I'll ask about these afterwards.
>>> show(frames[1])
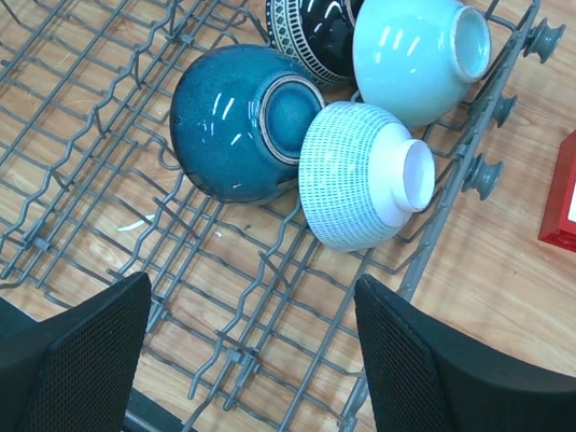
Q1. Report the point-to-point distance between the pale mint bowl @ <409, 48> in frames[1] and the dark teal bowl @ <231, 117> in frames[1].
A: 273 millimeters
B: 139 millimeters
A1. B

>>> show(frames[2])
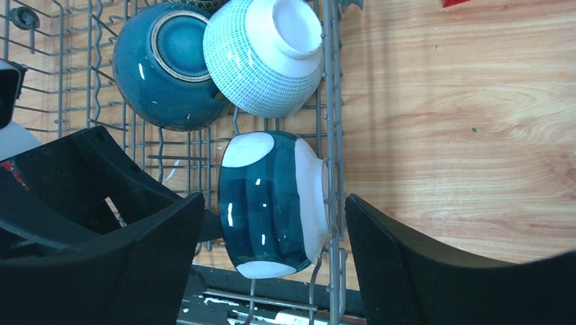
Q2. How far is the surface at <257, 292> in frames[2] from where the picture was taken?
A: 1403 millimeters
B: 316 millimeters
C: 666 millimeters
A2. B

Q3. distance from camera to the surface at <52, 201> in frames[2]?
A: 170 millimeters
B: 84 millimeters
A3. A

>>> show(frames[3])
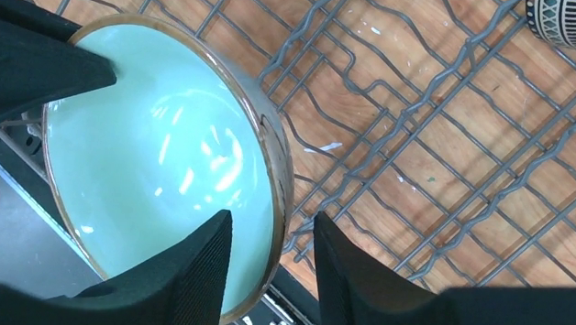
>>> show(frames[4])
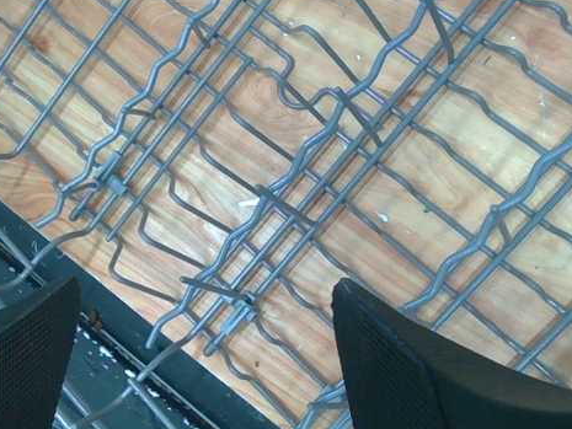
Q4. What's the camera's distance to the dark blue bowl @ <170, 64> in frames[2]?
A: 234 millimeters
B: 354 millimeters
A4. A

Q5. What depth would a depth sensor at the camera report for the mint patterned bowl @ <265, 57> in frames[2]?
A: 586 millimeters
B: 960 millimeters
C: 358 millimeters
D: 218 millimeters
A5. D

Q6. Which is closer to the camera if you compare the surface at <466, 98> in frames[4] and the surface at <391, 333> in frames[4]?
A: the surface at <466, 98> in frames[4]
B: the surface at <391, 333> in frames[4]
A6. B

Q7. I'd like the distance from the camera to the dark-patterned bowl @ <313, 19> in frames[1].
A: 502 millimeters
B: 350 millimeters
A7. B

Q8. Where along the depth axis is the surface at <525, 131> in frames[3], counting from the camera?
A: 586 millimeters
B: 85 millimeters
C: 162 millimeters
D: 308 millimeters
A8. D

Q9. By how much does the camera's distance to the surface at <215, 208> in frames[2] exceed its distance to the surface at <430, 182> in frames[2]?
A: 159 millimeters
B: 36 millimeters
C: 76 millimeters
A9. C

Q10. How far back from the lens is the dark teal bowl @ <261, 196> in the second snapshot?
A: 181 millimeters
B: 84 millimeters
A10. A

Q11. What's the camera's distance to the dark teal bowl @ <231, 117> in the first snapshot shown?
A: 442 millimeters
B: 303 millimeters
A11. B

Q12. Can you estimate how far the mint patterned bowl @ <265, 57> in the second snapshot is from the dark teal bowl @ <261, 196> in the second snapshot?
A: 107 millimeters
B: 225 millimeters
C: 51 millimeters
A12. A

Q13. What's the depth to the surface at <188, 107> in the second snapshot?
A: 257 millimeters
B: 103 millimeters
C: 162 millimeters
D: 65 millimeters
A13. A

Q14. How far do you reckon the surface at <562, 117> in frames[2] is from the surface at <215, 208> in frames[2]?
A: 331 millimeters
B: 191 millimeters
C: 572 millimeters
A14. A

